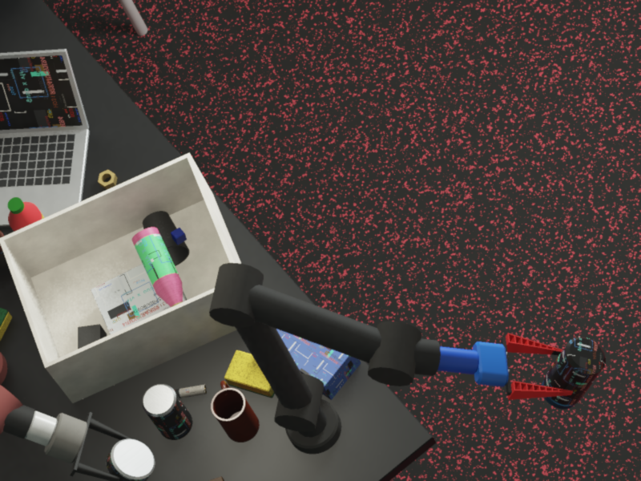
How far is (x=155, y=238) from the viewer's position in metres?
5.30

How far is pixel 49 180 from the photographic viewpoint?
555.9 cm

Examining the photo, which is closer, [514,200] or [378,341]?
[378,341]

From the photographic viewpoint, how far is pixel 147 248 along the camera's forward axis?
17.376 feet

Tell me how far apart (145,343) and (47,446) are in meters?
0.30

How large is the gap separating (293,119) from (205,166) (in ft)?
0.78

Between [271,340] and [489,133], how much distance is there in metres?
1.78

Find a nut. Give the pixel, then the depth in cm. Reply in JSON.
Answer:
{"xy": [106, 175], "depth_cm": 553.9}

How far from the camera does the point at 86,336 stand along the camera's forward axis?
17.528ft

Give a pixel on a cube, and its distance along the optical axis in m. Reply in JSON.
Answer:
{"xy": [179, 236], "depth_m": 5.340}

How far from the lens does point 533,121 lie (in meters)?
6.45

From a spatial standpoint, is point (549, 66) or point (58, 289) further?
point (549, 66)

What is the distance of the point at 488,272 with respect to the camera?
6307 millimetres

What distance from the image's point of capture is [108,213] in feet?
17.68

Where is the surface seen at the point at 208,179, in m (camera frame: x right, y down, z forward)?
(-0.263, -0.142, 6.581)

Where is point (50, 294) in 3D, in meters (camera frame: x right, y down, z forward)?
(-0.528, 0.106, 5.454)

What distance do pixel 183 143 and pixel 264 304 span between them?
2039 millimetres

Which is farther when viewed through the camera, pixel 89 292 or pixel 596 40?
pixel 596 40

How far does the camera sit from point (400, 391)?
20.423ft
